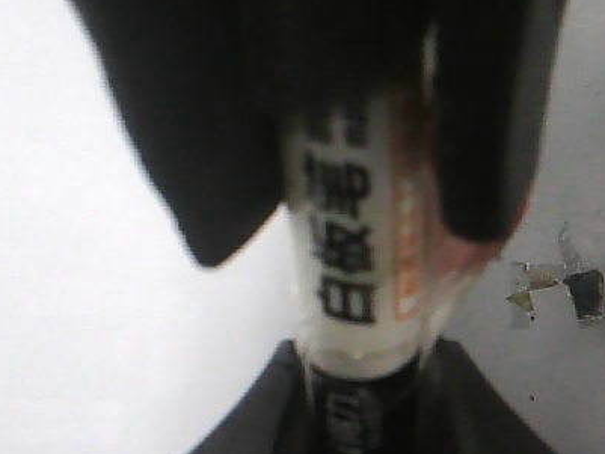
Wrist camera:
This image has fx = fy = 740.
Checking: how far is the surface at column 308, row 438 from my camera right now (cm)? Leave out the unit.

9.8

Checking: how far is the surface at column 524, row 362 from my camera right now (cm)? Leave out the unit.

107.5

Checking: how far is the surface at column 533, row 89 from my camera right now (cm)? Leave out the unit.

6.2

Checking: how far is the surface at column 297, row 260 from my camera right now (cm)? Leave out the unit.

8.2

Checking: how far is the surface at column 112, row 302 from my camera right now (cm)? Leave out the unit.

35.7

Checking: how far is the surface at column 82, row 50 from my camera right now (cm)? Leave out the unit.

37.3

